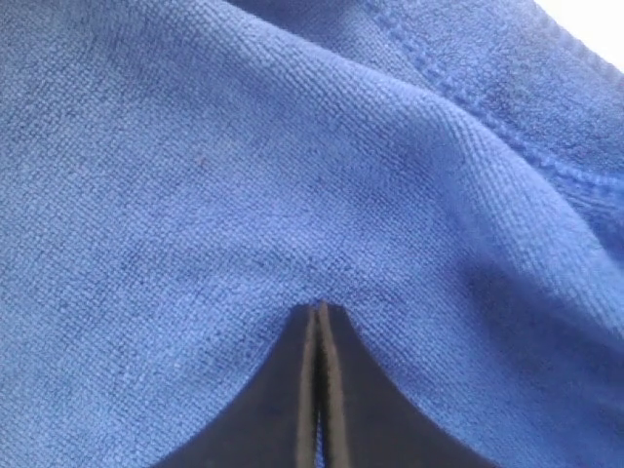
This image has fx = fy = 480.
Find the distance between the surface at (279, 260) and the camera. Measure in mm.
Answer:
~115mm.
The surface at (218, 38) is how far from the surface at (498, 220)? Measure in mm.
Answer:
~77mm.
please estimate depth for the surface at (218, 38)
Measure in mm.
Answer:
~112mm.
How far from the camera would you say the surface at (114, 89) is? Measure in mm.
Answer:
~117mm.
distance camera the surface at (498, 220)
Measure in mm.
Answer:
~109mm.
